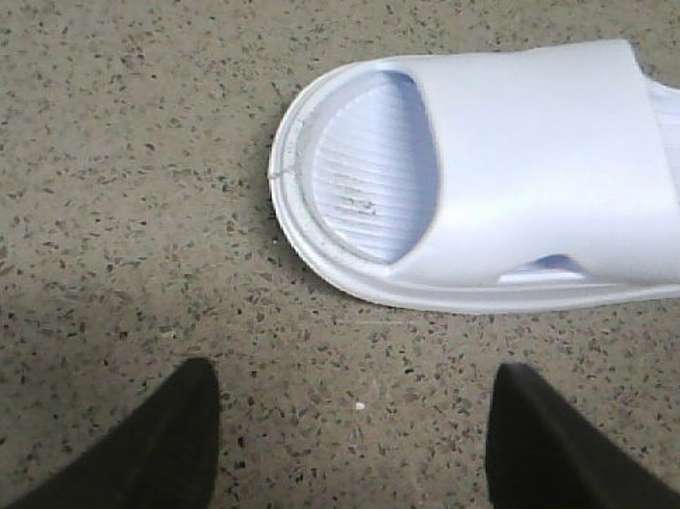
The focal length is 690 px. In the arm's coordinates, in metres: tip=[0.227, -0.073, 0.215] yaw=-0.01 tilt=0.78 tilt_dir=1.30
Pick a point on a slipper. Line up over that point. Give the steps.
Slipper: pixel (544, 177)
Spot straight below the gripper: (256, 446)
Offset right in the image ≈ 0.076 m
Offset up in the image ≈ 0.081 m
Image right, in the arm's axes = (cos(yaw), sin(yaw)) = (cos(-0.01), sin(-0.01)) = (1.000, -0.010)
Image up, in the arm's axes = (-sin(yaw), cos(yaw)) = (0.010, 1.000)
Move = offset right × image right + offset up × image up = 0.076 × (1.000, -0.010) + 0.081 × (0.010, 1.000) = (0.077, 0.080) m
Goal = tip + move = (0.227, -0.073) + (0.077, 0.080) = (0.304, 0.007) m
Distance to move = √(0.077² + 0.080²) = 0.111 m
Lined up before the move (within 0.02 m)? 0.111 ≥ 0.02, so no
